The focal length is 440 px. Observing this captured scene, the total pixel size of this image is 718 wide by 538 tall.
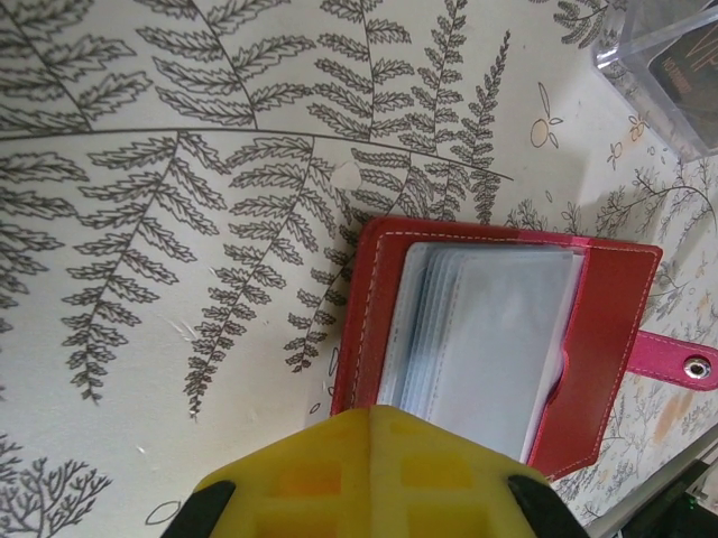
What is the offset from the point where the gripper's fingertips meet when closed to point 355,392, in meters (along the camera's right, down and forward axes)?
(-0.004, -0.007, 0.003)

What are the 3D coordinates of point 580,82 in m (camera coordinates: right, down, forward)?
(0.066, -0.057, 0.131)

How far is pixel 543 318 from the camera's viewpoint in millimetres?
129

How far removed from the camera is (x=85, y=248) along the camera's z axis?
0.211 ft

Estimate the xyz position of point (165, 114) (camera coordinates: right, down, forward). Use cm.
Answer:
(-3.0, -2.4, 6.6)

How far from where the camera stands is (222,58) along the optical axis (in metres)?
0.069

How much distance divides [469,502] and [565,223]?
0.116 metres

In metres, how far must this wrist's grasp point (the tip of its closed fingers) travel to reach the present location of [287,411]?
0.019

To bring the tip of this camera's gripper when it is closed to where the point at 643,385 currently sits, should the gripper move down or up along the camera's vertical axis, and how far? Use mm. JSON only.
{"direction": "down", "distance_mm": 34}

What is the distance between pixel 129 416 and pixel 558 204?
0.433 ft

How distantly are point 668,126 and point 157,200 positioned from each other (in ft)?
0.610

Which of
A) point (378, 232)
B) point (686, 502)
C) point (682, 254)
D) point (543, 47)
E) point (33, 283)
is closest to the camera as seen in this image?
point (33, 283)

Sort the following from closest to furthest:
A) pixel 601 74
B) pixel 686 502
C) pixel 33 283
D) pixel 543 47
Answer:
1. pixel 33 283
2. pixel 543 47
3. pixel 601 74
4. pixel 686 502

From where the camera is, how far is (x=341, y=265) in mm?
94

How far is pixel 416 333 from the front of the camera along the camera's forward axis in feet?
0.329

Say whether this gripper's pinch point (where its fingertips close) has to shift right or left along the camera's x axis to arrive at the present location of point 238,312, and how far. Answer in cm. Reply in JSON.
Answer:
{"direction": "left", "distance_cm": 2.5}

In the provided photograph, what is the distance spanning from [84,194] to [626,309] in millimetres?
191

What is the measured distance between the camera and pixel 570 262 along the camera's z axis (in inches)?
5.14

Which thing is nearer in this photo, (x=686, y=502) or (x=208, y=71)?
(x=208, y=71)

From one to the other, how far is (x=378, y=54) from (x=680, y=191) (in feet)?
0.628

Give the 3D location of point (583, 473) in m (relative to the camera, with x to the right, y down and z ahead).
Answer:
(0.119, 0.110, 0.234)

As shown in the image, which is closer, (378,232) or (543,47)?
(378,232)

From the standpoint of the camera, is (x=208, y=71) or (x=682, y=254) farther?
(x=682, y=254)

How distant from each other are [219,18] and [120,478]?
80 millimetres

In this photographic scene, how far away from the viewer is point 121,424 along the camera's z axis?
0.245 feet

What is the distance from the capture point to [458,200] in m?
0.111

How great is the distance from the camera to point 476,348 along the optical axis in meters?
0.110
